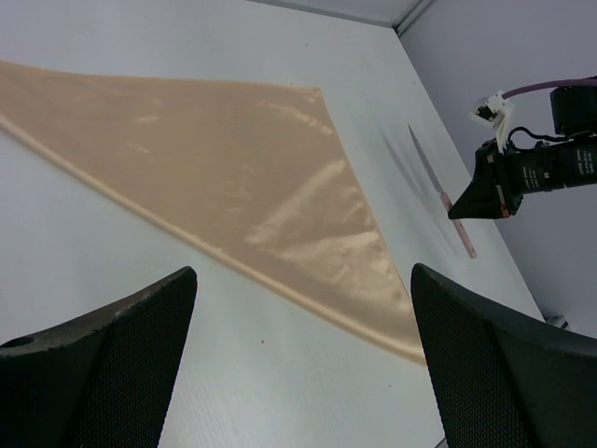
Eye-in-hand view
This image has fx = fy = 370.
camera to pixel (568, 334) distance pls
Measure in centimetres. 8.4 centimetres.
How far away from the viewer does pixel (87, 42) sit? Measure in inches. 15.9 inches.
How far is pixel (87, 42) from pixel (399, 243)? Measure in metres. 0.475 metres.
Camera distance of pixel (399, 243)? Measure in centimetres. 55.3 centimetres.
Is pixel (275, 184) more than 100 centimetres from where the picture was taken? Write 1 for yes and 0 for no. 0
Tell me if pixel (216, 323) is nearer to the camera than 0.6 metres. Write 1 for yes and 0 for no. 1
